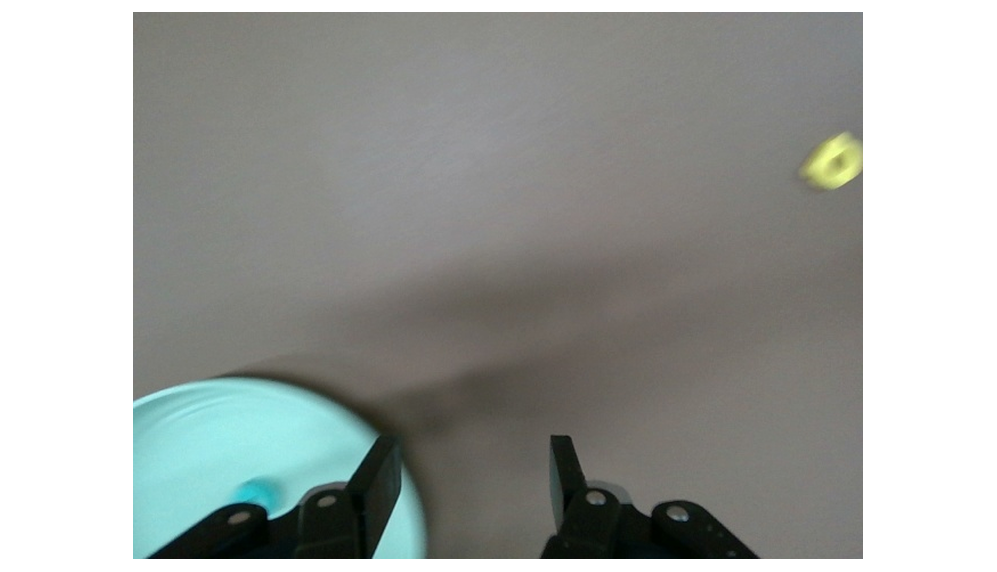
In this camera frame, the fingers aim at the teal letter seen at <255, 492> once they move down.
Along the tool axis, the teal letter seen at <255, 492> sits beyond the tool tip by 8.7 cm.
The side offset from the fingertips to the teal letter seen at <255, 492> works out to 13.4 cm left.
